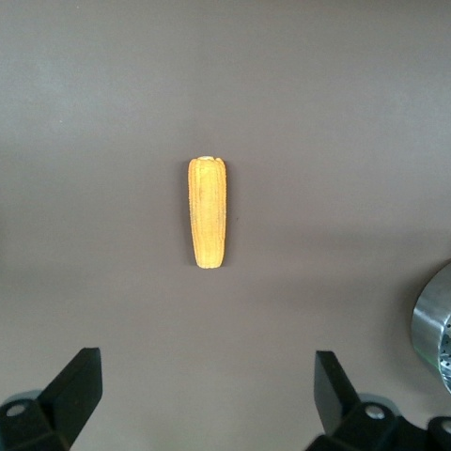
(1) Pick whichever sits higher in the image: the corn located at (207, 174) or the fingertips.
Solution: the corn located at (207, 174)
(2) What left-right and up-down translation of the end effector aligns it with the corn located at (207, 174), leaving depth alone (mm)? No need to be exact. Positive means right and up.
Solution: (-23, 92)
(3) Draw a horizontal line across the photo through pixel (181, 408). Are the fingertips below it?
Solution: no
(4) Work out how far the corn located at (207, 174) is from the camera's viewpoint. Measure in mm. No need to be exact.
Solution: 476
